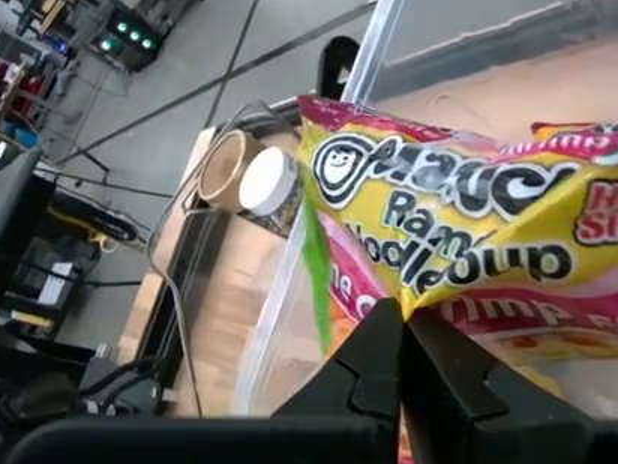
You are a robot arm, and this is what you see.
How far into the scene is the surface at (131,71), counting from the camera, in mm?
4732 mm.
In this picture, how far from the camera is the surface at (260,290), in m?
0.480 m.
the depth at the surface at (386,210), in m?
0.118 m.
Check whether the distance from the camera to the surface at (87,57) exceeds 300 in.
No.
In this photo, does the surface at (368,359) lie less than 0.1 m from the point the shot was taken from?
Yes.
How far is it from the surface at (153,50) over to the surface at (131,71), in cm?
39.0 cm.
